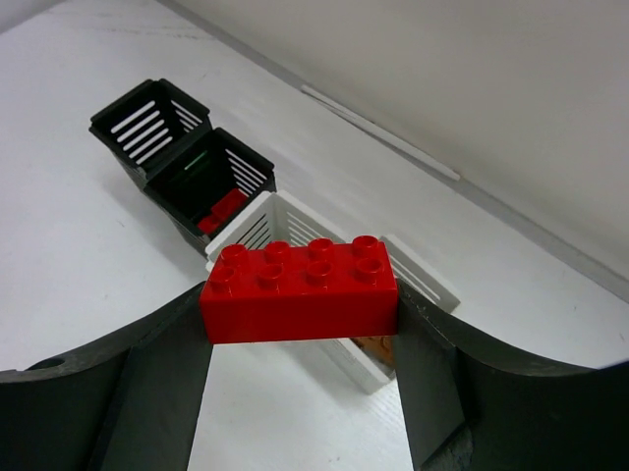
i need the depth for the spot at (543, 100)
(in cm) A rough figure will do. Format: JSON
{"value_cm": 33}

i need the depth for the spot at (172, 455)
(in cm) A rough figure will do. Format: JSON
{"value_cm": 10}

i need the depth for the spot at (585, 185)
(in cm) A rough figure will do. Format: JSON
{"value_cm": 36}

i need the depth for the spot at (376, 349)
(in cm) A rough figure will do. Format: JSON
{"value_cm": 35}

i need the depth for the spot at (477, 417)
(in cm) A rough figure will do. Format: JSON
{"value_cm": 7}

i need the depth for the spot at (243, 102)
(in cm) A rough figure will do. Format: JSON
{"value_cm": 50}

